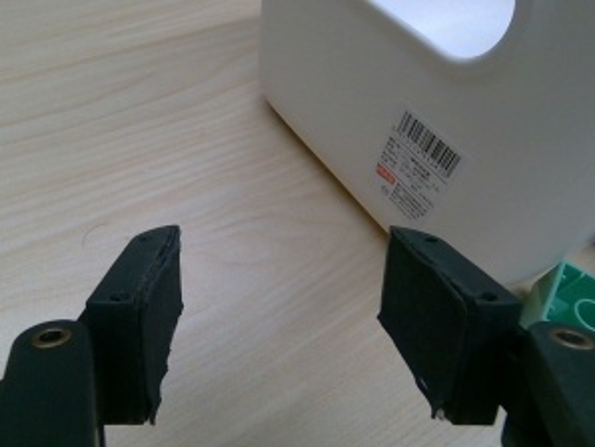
Input: Does the barcode sticker at pixel x=420, y=164 come in wider than 6.3 cm?
Output: nope
Input: Toward the barcode sticker at pixel x=420, y=164, how far does the barcode label at pixel x=414, y=128 need to go in each camera direction: left/right, up/down, forward/back? In cm, please. A rough figure will do.
Output: 0 cm to the right, 1 cm down, 0 cm forward
